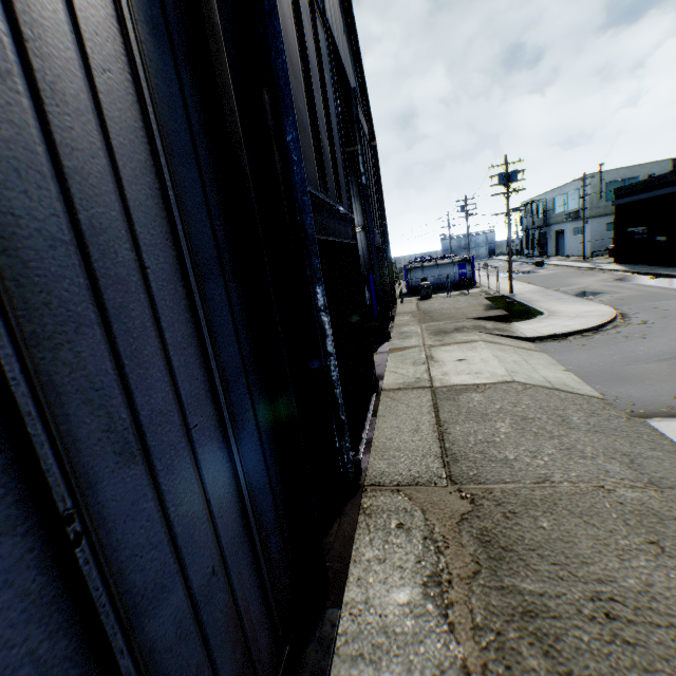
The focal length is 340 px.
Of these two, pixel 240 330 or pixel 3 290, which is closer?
pixel 3 290

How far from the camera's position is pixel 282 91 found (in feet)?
15.3

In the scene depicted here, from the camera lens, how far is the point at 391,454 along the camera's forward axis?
6.88 m

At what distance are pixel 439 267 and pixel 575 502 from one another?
31.6 m

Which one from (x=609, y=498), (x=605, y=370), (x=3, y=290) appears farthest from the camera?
(x=605, y=370)

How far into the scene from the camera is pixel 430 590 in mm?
4027

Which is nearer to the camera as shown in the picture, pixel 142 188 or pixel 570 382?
pixel 142 188

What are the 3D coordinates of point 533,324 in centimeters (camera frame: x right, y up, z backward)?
(958, 65, -1653)

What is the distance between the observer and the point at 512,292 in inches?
1033

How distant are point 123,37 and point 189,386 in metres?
2.23

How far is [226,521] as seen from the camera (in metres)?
2.60

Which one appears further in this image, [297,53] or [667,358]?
[667,358]

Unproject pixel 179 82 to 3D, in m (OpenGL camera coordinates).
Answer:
(-1.22, 1.96, -2.60)

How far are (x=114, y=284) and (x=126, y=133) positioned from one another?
0.96 metres

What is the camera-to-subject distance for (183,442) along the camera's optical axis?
2234 millimetres

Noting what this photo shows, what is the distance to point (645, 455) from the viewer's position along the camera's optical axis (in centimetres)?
611

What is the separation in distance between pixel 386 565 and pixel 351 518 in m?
0.96

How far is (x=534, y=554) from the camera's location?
428cm

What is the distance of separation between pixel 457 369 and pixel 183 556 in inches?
397

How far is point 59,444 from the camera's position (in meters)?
1.48

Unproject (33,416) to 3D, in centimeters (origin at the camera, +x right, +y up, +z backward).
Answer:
(-126, -32, -140)

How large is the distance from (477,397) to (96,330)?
8690mm

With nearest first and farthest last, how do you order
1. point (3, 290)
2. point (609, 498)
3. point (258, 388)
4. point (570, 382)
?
point (3, 290)
point (258, 388)
point (609, 498)
point (570, 382)
